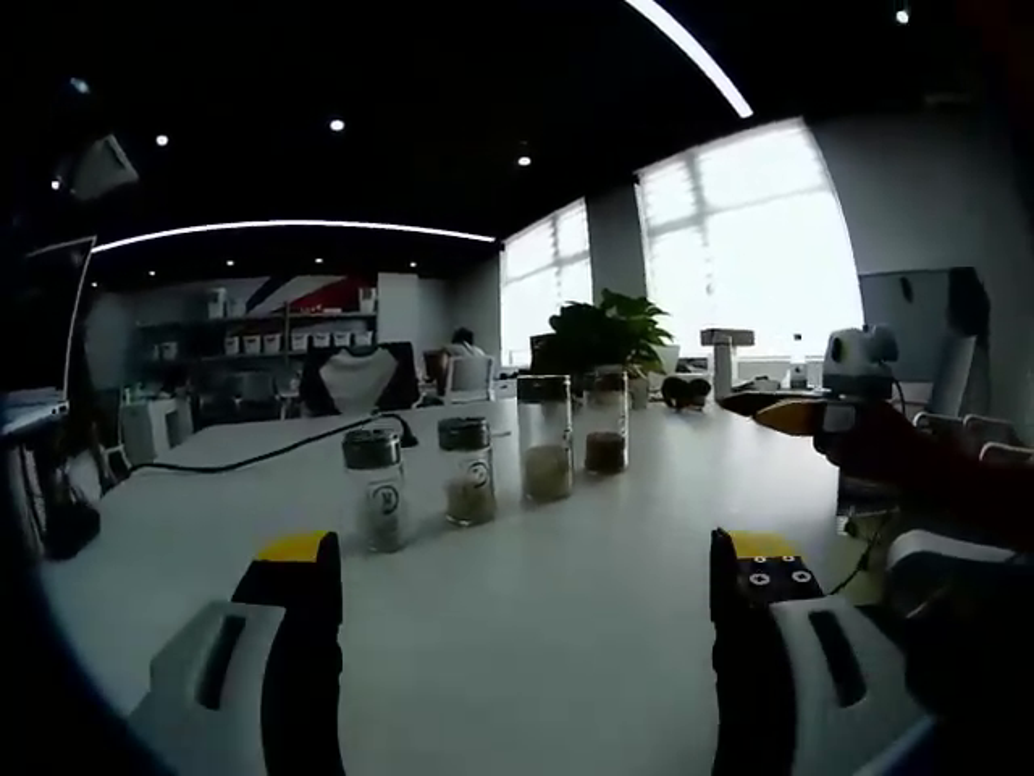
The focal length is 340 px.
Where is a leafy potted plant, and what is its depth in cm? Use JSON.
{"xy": [606, 337], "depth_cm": 98.1}
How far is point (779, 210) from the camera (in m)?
1.641
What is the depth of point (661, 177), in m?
2.389
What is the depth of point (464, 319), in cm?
520.9
